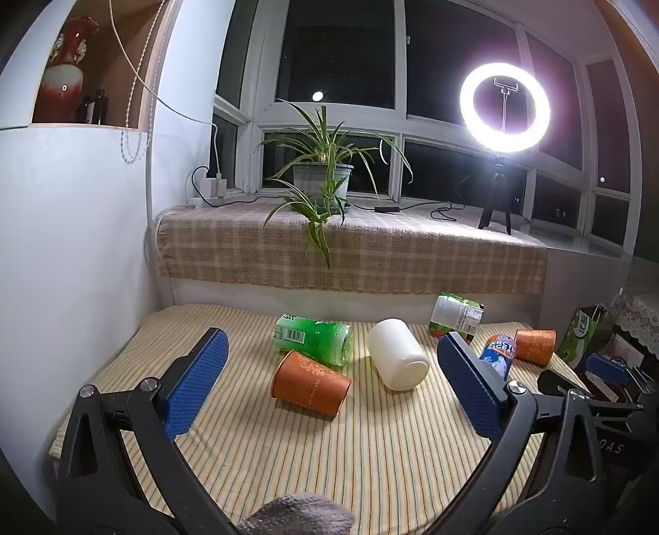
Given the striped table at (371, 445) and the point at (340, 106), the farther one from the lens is the point at (340, 106).
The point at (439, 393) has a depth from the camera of 0.323 m.
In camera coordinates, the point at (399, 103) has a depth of 1.066 m.
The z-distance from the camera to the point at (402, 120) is 1.101 m.
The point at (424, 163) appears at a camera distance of 1.209 m.
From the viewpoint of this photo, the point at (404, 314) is 0.536 m away.
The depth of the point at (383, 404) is 0.309 m.
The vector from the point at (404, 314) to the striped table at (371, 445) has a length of 0.332 m.
